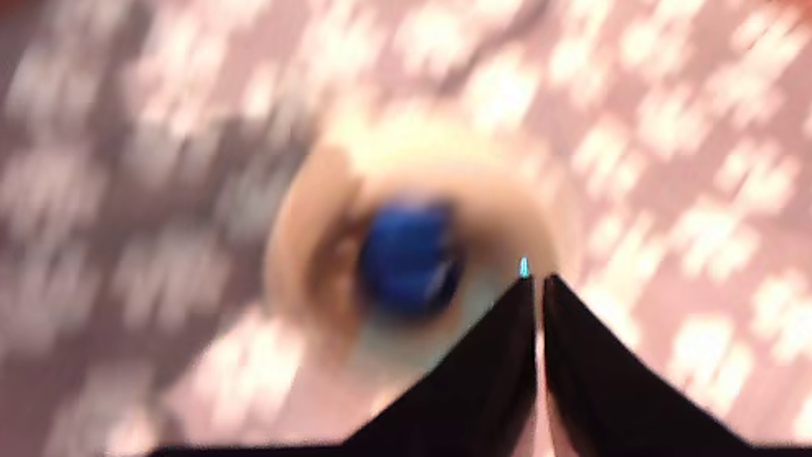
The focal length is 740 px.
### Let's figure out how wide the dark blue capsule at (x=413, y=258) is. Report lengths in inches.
1.4 in

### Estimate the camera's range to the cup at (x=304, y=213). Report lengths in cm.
20.7 cm

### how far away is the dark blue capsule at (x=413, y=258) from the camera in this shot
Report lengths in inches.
9.1 in

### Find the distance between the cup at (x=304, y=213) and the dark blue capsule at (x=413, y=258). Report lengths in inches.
1.6 in

